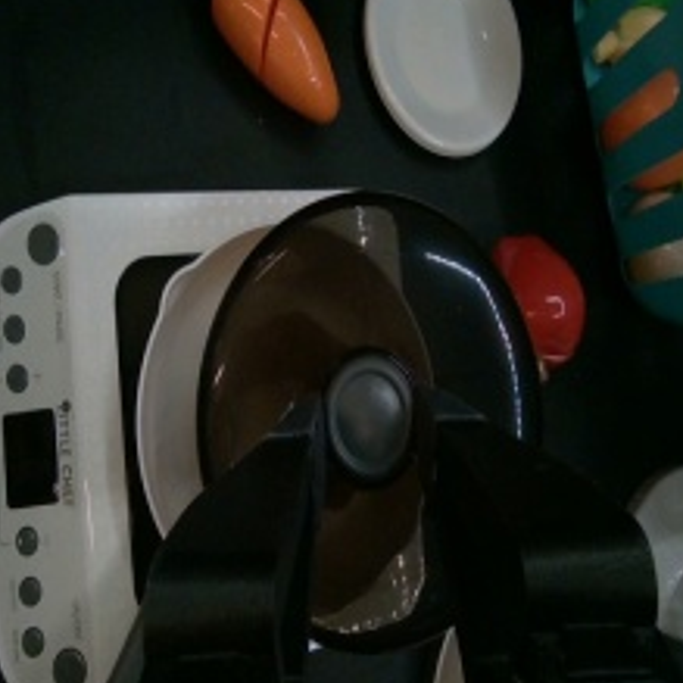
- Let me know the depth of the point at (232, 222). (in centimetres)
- 21.3 centimetres
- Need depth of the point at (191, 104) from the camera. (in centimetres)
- 21.8 centimetres
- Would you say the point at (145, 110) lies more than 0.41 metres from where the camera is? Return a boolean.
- false
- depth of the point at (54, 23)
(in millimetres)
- 203 millimetres
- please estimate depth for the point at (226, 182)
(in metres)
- 0.219 metres
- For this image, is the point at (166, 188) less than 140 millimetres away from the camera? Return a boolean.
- false
